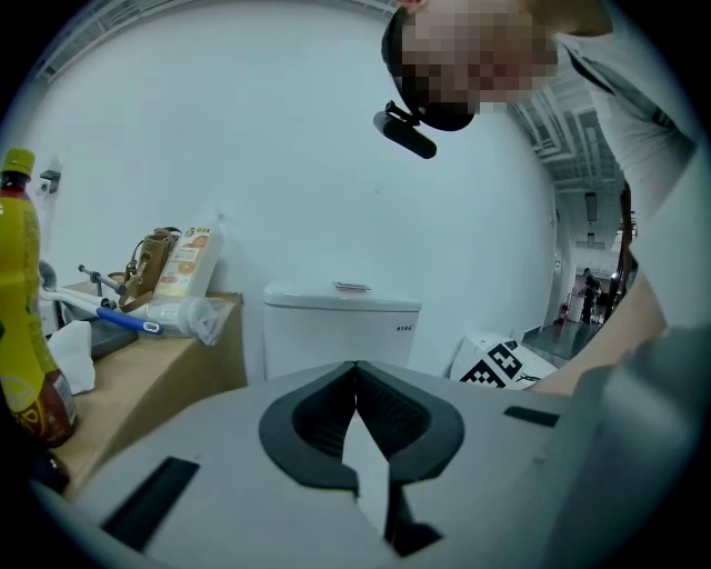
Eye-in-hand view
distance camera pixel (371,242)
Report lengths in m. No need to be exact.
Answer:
About 0.54m.
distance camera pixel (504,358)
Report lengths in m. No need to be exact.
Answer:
About 0.53m.
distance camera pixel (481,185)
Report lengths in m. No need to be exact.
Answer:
About 0.68m.
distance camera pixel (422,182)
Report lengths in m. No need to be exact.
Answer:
About 0.57m.
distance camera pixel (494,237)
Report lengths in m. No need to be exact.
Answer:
About 0.75m.
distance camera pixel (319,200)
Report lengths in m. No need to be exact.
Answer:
About 0.47m.
